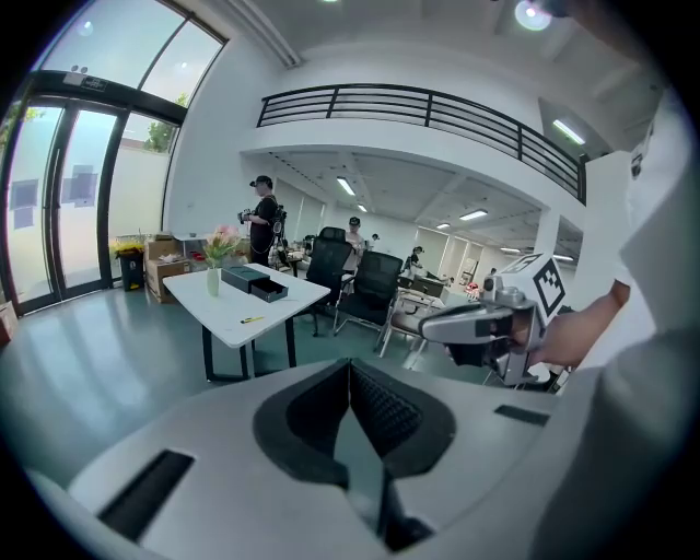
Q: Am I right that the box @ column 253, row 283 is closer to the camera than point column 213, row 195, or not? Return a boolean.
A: true
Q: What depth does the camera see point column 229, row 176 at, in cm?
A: 244.8
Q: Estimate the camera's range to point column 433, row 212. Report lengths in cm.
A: 431.5
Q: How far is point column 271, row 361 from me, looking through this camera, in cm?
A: 124.1
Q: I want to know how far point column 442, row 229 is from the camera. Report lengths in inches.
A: 177.0
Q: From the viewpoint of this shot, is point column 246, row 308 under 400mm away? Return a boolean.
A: false
